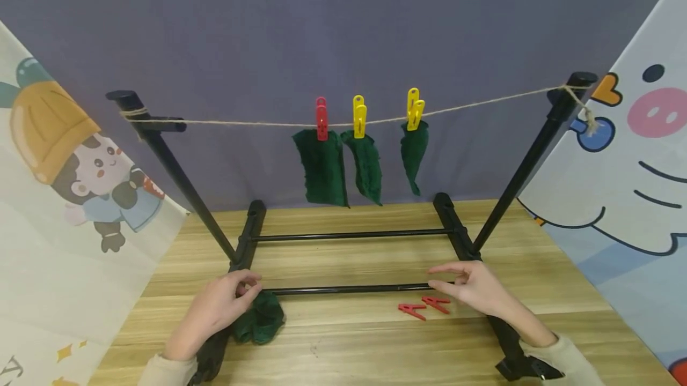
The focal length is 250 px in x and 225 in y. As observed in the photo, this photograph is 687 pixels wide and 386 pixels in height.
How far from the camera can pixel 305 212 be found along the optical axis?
2.432 feet

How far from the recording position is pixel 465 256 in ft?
1.937

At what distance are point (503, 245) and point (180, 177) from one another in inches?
28.71

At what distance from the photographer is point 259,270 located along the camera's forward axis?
0.600 m

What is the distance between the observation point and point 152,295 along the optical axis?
1.824 ft

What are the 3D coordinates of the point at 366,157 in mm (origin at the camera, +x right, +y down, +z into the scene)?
(37, -56, 359)

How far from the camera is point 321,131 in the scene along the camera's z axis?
314 millimetres

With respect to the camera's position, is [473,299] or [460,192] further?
[460,192]

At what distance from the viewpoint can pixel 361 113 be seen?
11.75 inches

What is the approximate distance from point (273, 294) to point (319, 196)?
26.7 cm

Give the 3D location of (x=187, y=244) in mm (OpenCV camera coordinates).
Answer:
(-414, 153, 675)

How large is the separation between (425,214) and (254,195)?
499 millimetres

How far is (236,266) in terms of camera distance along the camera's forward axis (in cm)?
56.9

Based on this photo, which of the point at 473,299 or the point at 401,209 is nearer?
the point at 473,299

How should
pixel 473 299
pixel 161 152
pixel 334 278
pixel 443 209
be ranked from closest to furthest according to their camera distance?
pixel 161 152
pixel 473 299
pixel 334 278
pixel 443 209

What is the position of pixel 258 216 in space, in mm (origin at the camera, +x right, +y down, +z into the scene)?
(-233, 74, 710)

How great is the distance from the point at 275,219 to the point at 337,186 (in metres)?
0.389

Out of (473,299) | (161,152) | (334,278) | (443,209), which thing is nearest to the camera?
(161,152)

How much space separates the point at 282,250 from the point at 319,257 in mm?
102

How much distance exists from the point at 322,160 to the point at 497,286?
1.130ft

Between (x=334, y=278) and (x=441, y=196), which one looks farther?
(x=441, y=196)

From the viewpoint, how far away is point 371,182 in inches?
15.23

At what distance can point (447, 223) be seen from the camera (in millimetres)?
673
